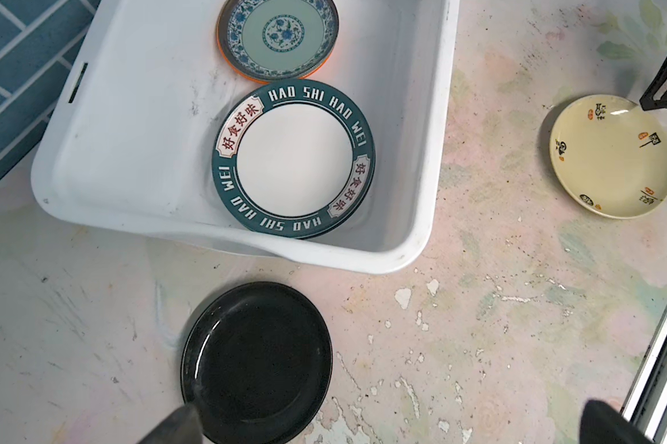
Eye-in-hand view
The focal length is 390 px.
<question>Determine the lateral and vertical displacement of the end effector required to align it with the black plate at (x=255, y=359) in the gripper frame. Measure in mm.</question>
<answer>132 mm to the left / 230 mm down</answer>
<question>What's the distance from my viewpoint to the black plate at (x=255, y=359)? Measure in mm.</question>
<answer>~398 mm</answer>
